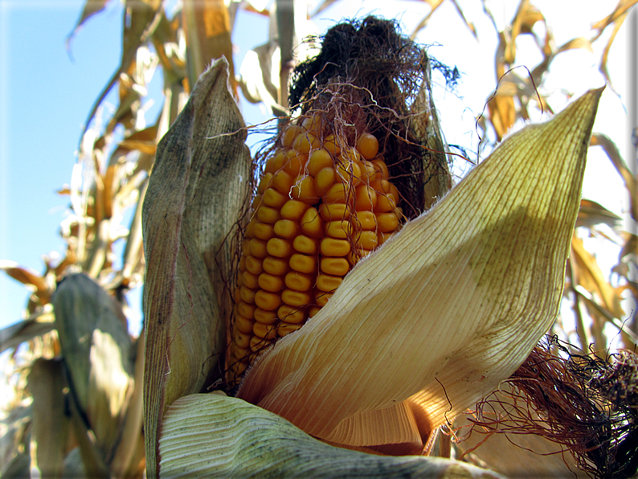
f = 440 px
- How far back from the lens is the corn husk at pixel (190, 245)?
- About 14.4cm from the camera.
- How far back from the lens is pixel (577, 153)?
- About 9.5cm from the camera.
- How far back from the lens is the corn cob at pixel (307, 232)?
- About 13.6cm from the camera.
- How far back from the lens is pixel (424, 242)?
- About 10.3cm from the camera.
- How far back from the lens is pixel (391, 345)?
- About 10.7cm from the camera.
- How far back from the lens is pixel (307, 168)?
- About 13.9cm from the camera.
